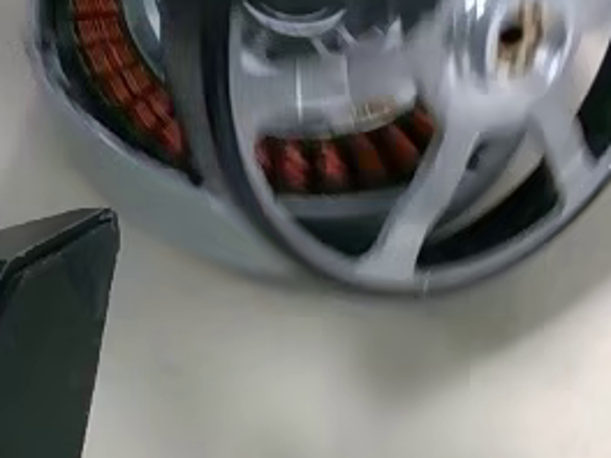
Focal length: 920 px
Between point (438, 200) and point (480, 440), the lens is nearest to point (438, 200).
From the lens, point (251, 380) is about 16 cm away.
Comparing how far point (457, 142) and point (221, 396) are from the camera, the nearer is point (457, 142).
